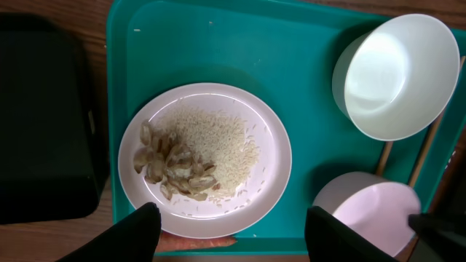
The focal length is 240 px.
Operator: Would the hand remain short of the white bowl near (397, 70) following a 4 inches forward move along its axis? Yes or no?
Robot: yes
Operator: how far up or down should you move the gripper, in its own frame, to line up on the teal serving tray near (261, 46)? Roughly is fine.
Robot: up by 2 inches
Operator: Vertically, in the tool's frame, how far is it from the tool tip's line to the plate near (194, 219)? Roughly is fine.
Robot: down by 6 inches
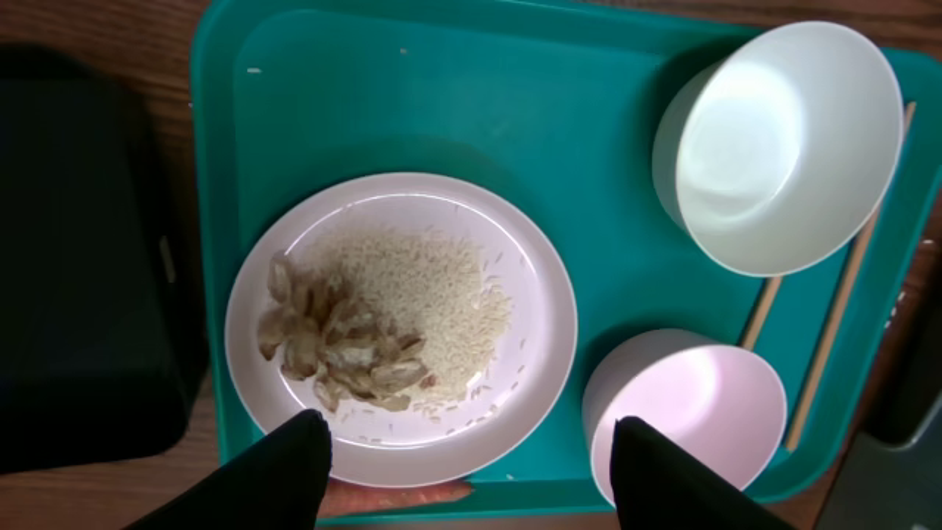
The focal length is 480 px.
Operator: Would the hand remain short of the white bowl near (780, 137) following a 20 inches forward move along its axis? Yes or no?
Robot: no
Operator: how far up or down should you move the gripper, in its own frame, to line up on the plate near (401, 449)? Roughly is fine.
Robot: down by 6 inches
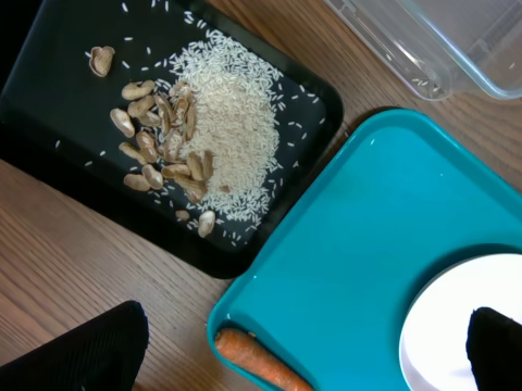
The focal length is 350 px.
Operator: Would the hand remain short of the teal serving tray near (408, 210) following a 4.4 inches forward move along its axis? Yes or no?
Robot: yes
Operator: how far up or down should you move the gripper, in its own frame, to line up on the carrot near (238, 348)? Roughly is fine.
Robot: down by 8 inches
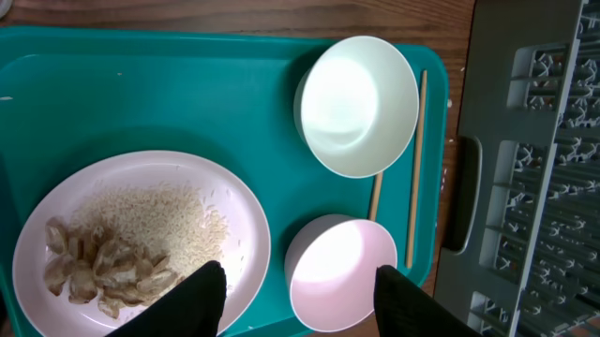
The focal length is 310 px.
Operator: Would the hand remain short of the teal serving tray near (111, 93) following a 10 inches forward move along its axis? Yes or no?
Robot: no
Operator: how far up or down should you move the gripper, in its own frame, to line up on the teal serving tray near (111, 93)? Roughly is fine.
Robot: up by 1 inch
